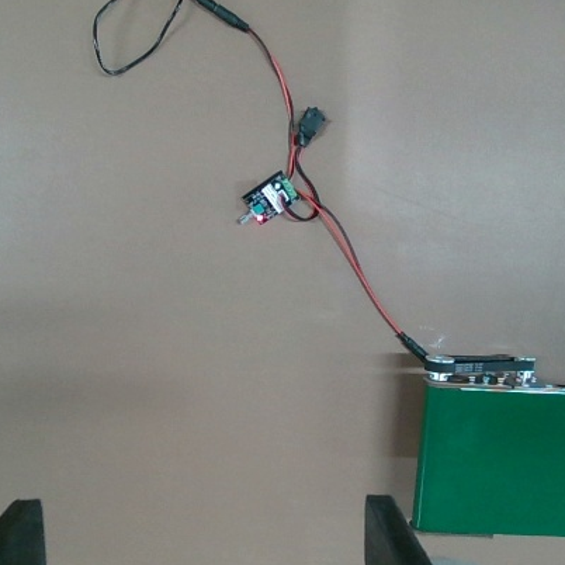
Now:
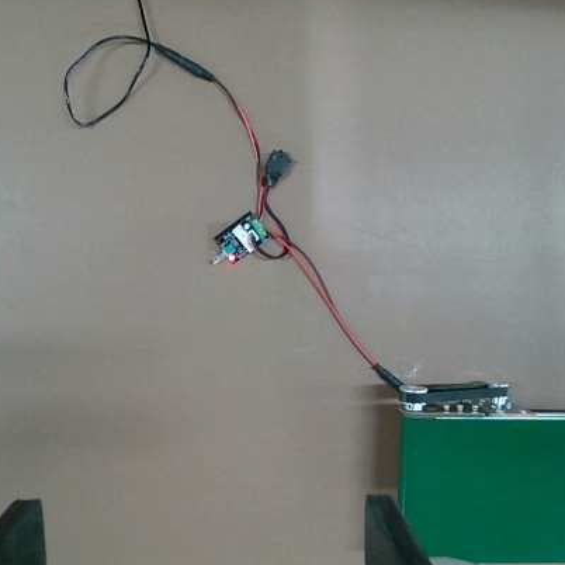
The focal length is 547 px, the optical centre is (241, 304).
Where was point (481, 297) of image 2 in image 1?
[512, 268]
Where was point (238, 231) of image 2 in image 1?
[267, 190]
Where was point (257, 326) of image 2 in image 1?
[283, 289]
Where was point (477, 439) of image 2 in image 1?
[501, 412]
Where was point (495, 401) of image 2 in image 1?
[521, 374]
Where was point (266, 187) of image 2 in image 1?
[298, 146]
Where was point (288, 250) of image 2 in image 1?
[318, 213]
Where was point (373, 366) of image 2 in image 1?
[398, 334]
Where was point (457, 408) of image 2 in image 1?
[483, 379]
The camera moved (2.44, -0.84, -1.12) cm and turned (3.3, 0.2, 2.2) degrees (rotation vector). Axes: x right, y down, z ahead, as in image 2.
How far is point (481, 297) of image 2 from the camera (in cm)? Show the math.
Match in image 1: (512, 268)
Lens distortion: small
Without the rotation = (512, 268) rotated by (-3.3, -0.2, -2.2) degrees = (508, 289)
Parallax in x = 508 - 481 = 27 px
Pixels from centre = 508 - 241 = 267 px
Depth = (focal length × move right - pixels from centre × move ahead) / parallax = (547 × 2.44 - 267 × (-1.12)) / 27 = (1334.68 - (-299.04)) / 27 = 1633.72 / 27 = 60.5 cm
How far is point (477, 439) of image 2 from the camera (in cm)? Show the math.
Match in image 1: (501, 412)
Lens distortion: small
Without the rotation = (501, 412) rotated by (-3.3, -0.2, -2.2) degrees = (507, 435)
Parallax in x = 507 - 477 = 30 px
Pixels from centre = 507 - 241 = 266 px
Depth = (focal length × move right - pixels from centre × move ahead) / parallax = (547 × 2.44 - 266 × (-1.12)) / 30 = (1334.68 - (-297.92)) / 30 = 1632.6 / 30 = 54.4 cm
